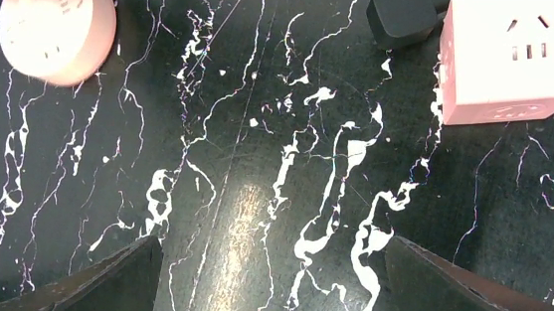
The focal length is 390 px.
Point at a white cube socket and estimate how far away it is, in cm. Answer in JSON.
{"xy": [512, 47], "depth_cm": 19.2}
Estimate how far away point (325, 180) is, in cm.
27.6
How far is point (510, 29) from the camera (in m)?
0.193
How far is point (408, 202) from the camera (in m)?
0.260
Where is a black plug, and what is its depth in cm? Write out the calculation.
Position in the image: (402, 10)
Edges: (369, 24), (434, 3)
Size in the image = sqrt((434 - 369)^2 + (24 - 3)^2) = 68 px
Actual size: about 3.9 cm
Distance from the camera = focal length * actual size / size in the image = 390 * 3.9 / 68 = 22.4 cm
